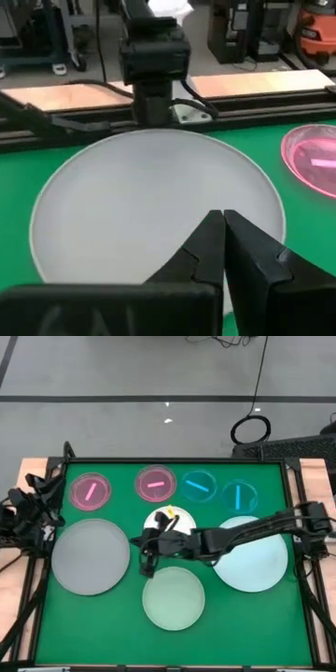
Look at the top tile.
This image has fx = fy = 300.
The gripper needs to line up with the grey plate @ 153,201; what side-to-side move does that take?
A) 5.4 centimetres left
B) 5.4 centimetres right
=> A
Along the approach direction, how far is the grey plate @ 153,201 past the fingertips?
A) 11.6 centimetres
B) 39.9 centimetres
C) 21.5 centimetres
=> C
